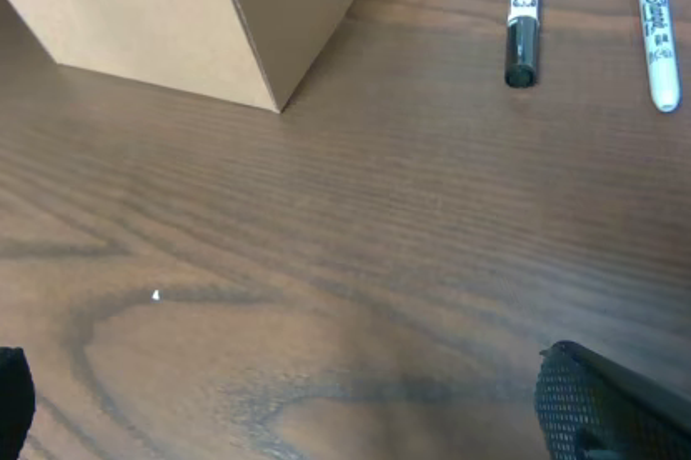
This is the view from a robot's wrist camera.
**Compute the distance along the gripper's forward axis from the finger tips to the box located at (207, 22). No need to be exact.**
20 cm

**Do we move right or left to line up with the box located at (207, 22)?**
left

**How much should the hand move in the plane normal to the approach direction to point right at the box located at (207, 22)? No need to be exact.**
4 cm left and 4 cm up

